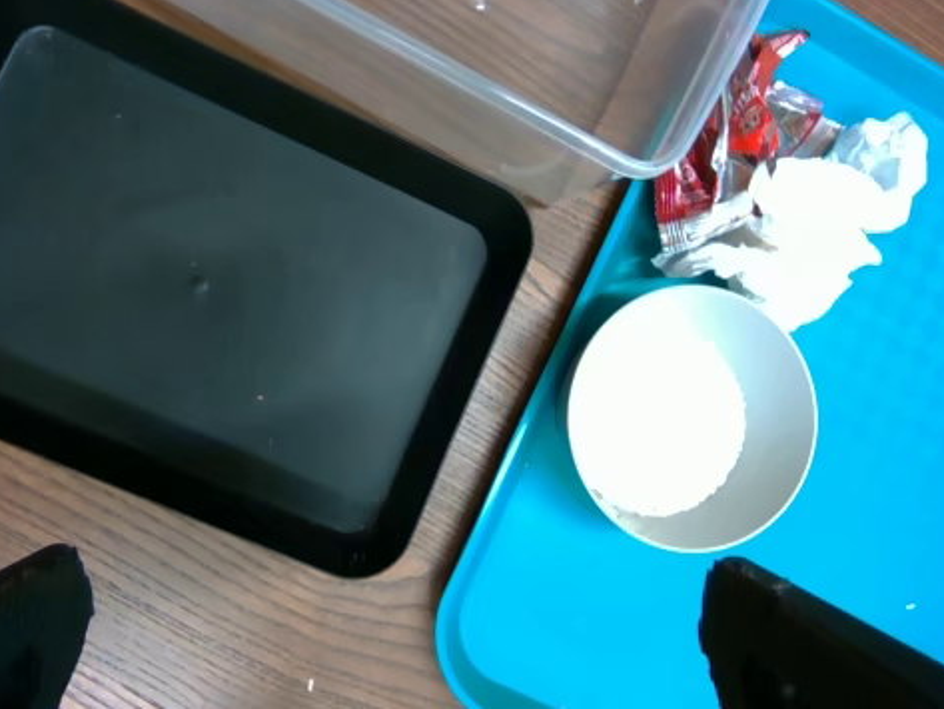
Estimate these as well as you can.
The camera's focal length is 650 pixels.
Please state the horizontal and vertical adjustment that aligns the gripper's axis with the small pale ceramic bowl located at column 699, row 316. 149 mm to the right, then 52 mm down
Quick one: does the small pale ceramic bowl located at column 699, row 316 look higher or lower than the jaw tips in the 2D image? Higher
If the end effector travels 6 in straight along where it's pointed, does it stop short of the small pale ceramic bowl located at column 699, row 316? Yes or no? Yes
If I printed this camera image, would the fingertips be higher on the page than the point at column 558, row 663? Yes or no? Yes
